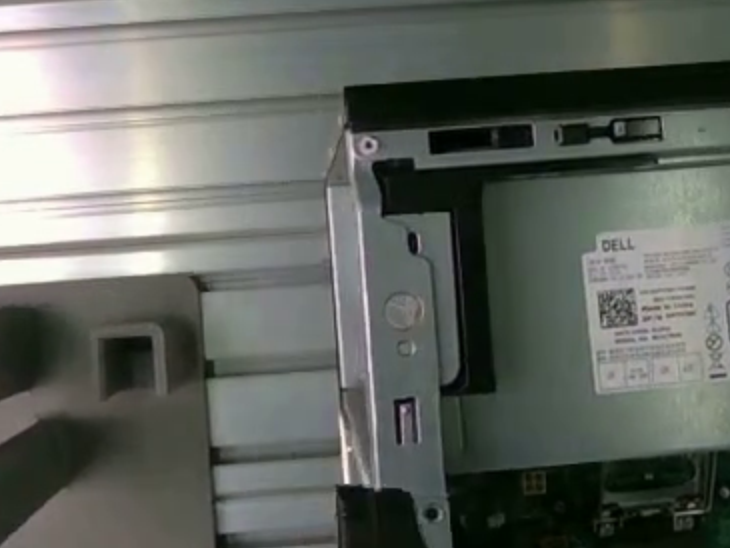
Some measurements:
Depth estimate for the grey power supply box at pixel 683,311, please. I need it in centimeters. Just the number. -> 21.6
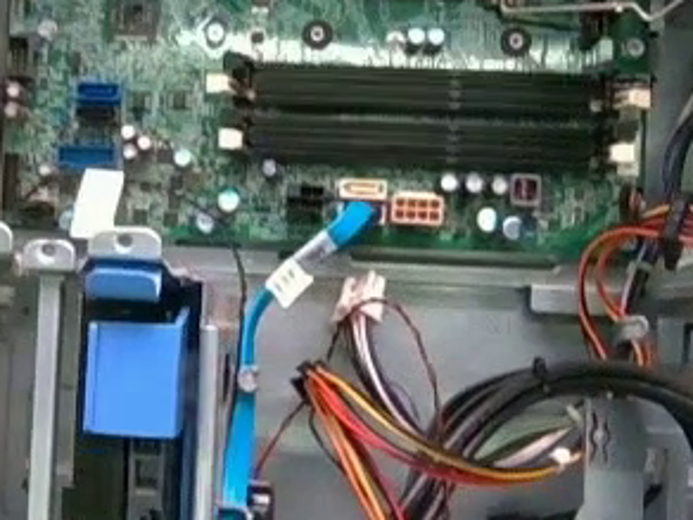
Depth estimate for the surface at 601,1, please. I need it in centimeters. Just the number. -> 36.4
